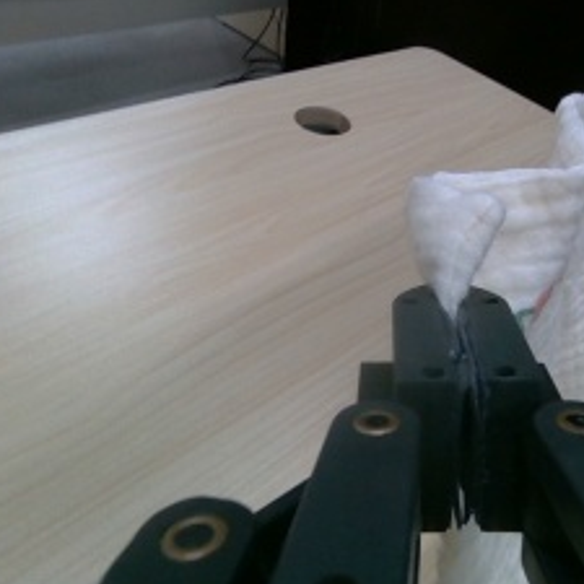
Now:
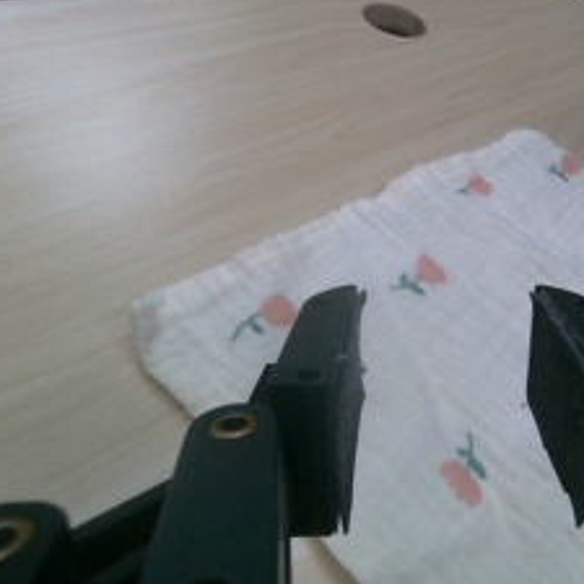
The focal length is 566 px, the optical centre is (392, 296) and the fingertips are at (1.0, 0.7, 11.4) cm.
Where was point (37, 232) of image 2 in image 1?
[16, 334]
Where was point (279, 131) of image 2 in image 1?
[220, 229]
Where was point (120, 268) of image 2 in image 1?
[86, 359]
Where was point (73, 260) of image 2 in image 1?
[47, 355]
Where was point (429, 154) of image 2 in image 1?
[350, 237]
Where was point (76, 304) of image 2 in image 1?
[49, 392]
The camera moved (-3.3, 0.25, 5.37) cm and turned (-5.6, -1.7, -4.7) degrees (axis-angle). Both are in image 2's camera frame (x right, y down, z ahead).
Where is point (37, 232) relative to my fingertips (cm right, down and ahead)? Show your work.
Match in image 1: (16, 334)
Lens distortion: small
Corrected for the turn = (16, 334) rotated by (5.6, 1.7, 4.7) degrees = (40, 249)
Disparity in y = 249 - 232 = 17 px
Pixels from centre = 249 - 296 = -47 px
Depth = (focal length * move down - pixels from centre * move ahead) / disparity = (566 * 0.25 - (-47) * 5.37) / 17 = (141.5 - (-252.39)) / 17 = 393.89 / 17 = 23.2 cm
Right of the camera ≈ -14.7 cm
Down from the camera ≈ -2.7 cm
Offset = (right, down, depth) - fingertips = (-14.7, -2.7, 23.2) - (1.0, 0.7, 11.4) = (-15.7, -3.4, 11.8) cm
Between the fingers? no
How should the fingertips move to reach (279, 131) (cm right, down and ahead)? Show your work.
Match in image 1: (220, 229)
Lens distortion: small
Corrected for the turn = (220, 229) rotated by (5.6, 1.7, 4.7) degrees = (244, 160)
Disparity in x = 244 - 279 = -35 px
Pixels from centre = 244 - 392 = -148 px
Depth = (focal length * move right - pixels from centre * move ahead) / disparity = (566 * (-3.3) - (-148) * 5.37) / (-35) = (-1867.8 - (-794.76)) / (-35) = -1073.04 / (-35) = 30.7 cm
Right of the camera = (x - centre x) * depth / focal length = (279 - 392) * 30.7 / 566 = -6.1 cm
Down from the camera = (y - centre y) * depth / focal length = (131 - 296) * 30.7 / 566 = -8.9 cm
Offset = (right, down, depth) - fingertips = (-6.1, -8.9, 30.7) - (1.0, 0.7, 11.4) = (-7.1, -9.6, 19.3) cm
Between the fingers? no
